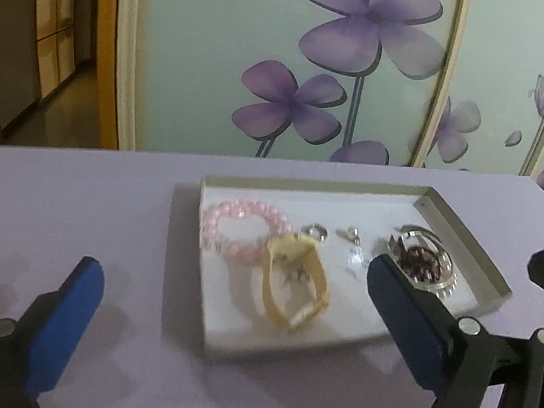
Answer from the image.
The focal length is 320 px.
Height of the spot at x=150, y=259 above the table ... 0.0 centimetres
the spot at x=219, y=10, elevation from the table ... 15.9 centimetres
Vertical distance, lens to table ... 20.8 centimetres
